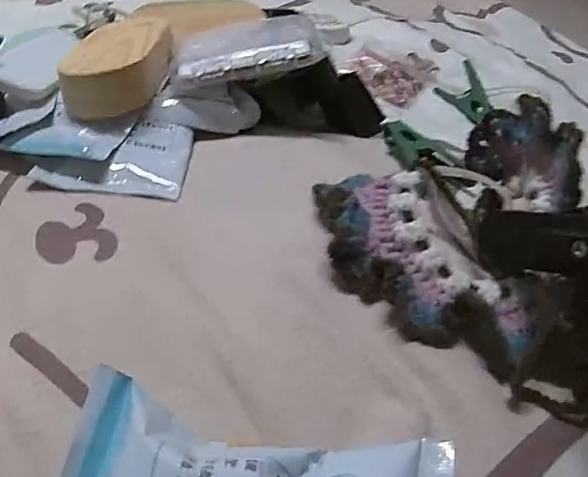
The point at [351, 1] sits 46 centimetres from the camera.
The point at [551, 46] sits 45 centimetres from the camera.
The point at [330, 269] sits 17 centimetres from the camera.
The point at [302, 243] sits 18 centimetres from the camera.
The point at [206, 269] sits 17 centimetres from the camera.
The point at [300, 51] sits 22 centimetres from the camera.
